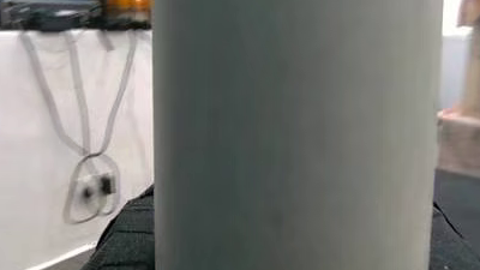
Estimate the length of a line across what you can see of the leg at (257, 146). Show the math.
Real size: about 3.5 cm
Edges: (155, 146), (434, 146)
Size in the image = 434 - 155 = 279 px
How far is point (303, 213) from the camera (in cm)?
5.5
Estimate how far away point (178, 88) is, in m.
0.059
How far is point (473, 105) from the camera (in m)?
0.947
